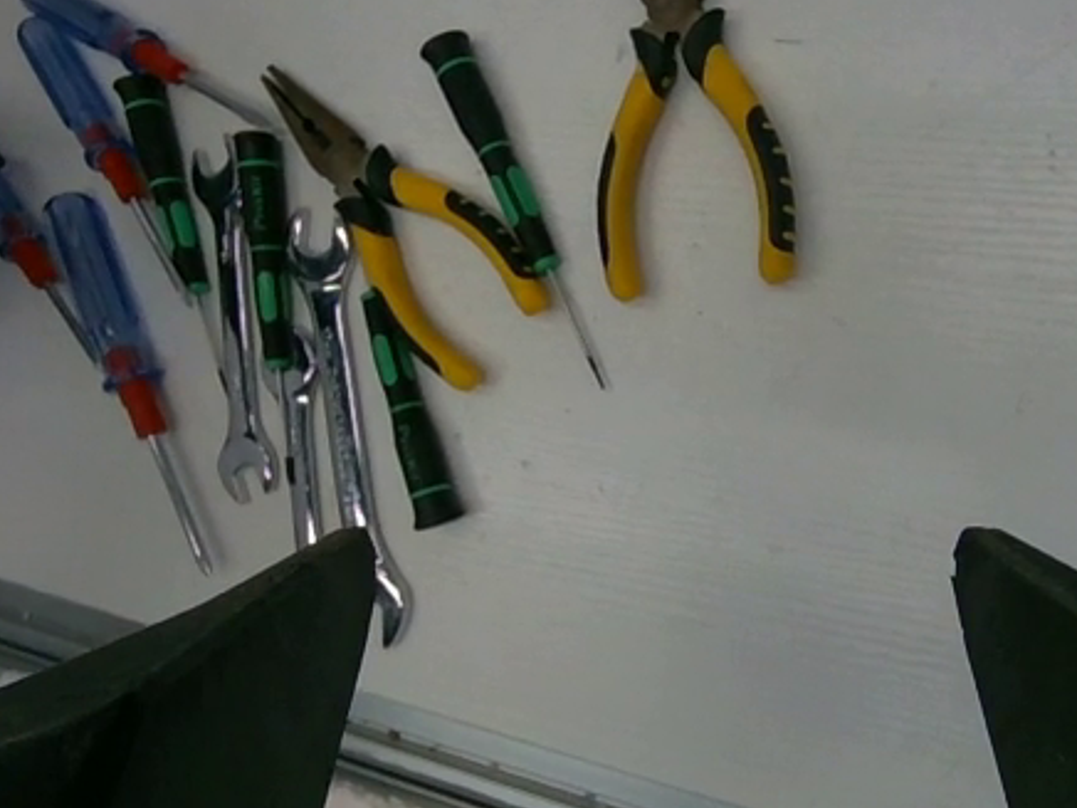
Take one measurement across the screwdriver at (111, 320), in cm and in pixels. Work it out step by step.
Physical size ≈ 16.9 cm
Edges: (68, 194), (188, 545)
Size in the image = √((188 − 68)² + (545 − 194)²) = 371 px
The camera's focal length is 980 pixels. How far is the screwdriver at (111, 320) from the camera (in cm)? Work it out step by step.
Depth = focal length × physical size ÷ size in the image = 980 × 16.9 ÷ 371 = 44.6 cm
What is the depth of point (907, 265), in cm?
32.2
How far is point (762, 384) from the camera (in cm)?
34.1
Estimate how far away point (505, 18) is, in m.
0.371
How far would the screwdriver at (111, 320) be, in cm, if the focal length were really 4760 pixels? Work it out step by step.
Depth = focal length × physical size ÷ size in the image = 4760 × 16.9 ÷ 371 = 216.8 cm
